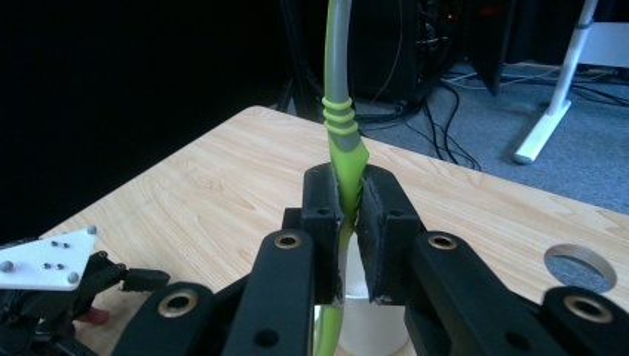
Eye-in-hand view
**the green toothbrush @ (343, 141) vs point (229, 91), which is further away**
point (229, 91)

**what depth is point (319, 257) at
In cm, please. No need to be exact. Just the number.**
8

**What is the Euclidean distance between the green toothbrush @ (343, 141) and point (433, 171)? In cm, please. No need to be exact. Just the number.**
34

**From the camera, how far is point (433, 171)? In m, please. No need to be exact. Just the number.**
0.40

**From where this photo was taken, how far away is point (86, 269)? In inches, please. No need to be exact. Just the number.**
12

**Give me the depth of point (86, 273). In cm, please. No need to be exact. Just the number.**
29

